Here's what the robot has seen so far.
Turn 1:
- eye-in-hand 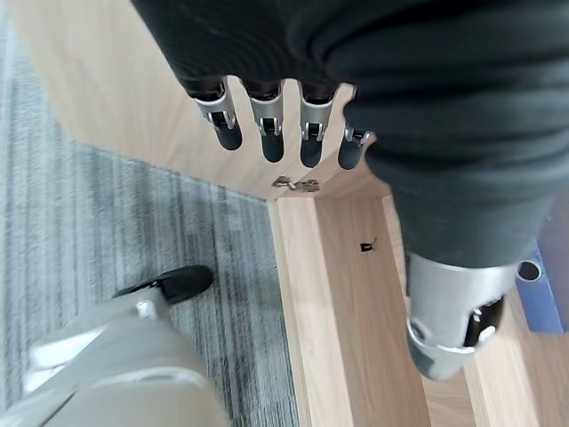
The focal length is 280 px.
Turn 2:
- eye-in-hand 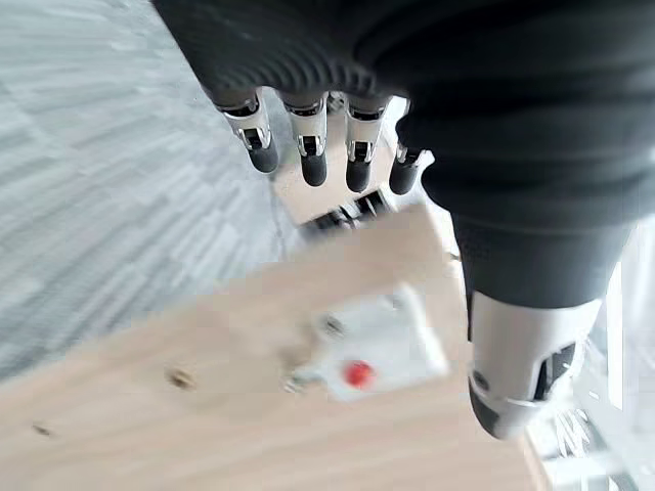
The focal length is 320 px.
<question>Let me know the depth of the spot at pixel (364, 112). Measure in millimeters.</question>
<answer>That's 135 millimetres.</answer>
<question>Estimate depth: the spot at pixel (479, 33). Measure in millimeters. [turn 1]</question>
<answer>It's about 38 millimetres away.</answer>
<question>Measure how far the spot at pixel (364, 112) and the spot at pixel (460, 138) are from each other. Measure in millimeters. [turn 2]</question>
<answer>That's roughly 89 millimetres.</answer>
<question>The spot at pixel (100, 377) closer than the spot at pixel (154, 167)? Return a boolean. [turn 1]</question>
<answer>true</answer>
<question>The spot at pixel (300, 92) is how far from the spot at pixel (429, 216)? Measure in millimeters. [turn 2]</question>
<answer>My estimate is 62 millimetres.</answer>
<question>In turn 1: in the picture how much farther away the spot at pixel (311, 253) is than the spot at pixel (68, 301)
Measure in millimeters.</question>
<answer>159 millimetres behind.</answer>
